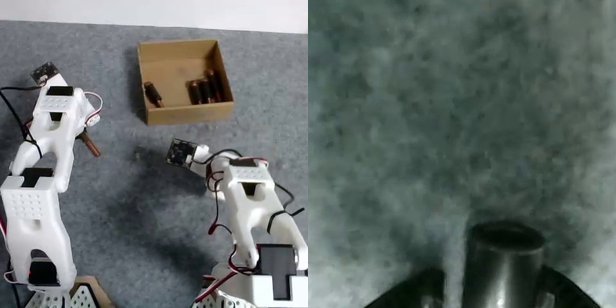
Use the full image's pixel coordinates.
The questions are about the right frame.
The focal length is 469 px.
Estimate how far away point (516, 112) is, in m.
0.107
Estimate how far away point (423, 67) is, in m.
0.099
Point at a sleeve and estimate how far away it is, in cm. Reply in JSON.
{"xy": [496, 294], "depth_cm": 10.2}
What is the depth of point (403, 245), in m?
0.110
